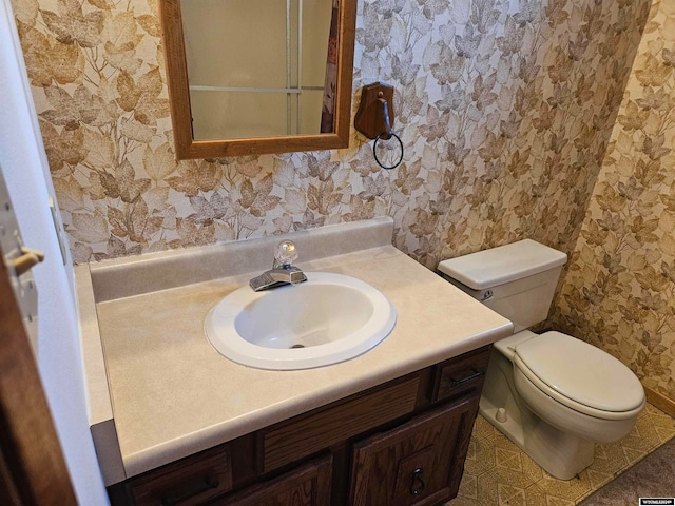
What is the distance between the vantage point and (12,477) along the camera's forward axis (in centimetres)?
24

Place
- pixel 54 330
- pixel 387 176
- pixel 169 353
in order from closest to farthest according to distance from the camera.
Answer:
pixel 54 330, pixel 169 353, pixel 387 176

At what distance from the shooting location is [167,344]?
0.94 m

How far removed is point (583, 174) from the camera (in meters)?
1.83

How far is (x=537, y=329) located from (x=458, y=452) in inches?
46.3

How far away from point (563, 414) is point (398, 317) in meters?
0.77

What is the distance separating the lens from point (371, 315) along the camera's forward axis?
1.09 meters

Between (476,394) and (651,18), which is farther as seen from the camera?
(651,18)

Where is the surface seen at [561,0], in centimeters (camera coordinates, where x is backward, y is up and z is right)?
(-140, 81, 72)

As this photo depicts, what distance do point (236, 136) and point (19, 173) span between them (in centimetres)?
63

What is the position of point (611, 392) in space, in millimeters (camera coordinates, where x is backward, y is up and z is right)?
(-1412, -454, 890)

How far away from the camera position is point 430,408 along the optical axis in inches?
44.8

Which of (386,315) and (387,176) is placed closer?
(386,315)

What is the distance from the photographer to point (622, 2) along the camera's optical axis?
5.01 ft

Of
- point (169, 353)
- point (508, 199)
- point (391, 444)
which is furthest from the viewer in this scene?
point (508, 199)

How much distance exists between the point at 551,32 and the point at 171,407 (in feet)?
5.11

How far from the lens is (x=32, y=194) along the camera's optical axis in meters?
0.49

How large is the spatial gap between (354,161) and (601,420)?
1110 millimetres

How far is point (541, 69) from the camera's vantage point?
1468 mm

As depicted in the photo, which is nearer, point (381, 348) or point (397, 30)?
point (381, 348)

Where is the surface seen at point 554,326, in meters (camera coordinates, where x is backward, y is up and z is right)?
(-2.24, -0.38, 1.12)

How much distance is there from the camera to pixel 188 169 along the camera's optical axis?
108 centimetres

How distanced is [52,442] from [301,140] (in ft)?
3.05
